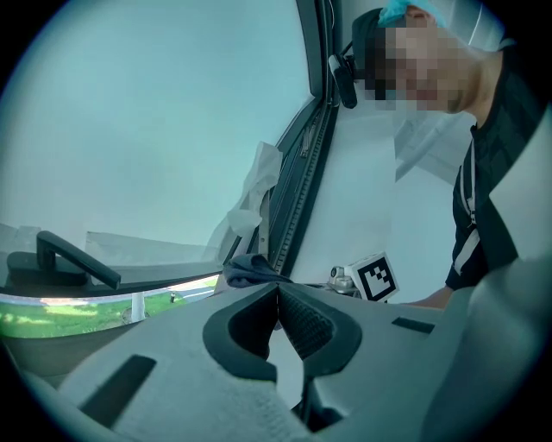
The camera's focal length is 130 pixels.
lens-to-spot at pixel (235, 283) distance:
0.172 metres
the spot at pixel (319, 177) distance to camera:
0.408 metres
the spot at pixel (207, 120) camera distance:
0.183 metres
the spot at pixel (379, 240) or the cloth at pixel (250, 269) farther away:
the spot at pixel (379, 240)
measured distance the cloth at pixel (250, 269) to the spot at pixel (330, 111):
0.623 metres
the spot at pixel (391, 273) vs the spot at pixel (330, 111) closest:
the spot at pixel (391, 273)
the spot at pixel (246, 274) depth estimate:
0.176 metres
